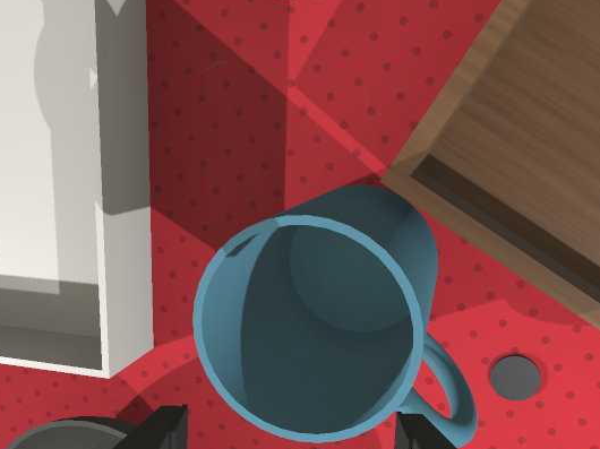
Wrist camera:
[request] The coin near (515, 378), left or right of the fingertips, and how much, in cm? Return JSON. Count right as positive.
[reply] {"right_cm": 10.2}
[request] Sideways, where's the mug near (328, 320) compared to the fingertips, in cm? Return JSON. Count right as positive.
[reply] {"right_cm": 1.6}
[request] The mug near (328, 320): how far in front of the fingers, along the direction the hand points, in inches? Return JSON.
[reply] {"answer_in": 5.9}
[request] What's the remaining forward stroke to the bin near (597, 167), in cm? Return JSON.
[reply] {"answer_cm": 11.9}
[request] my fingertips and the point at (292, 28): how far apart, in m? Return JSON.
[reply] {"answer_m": 0.199}
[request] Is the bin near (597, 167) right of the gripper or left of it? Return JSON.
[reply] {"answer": "right"}
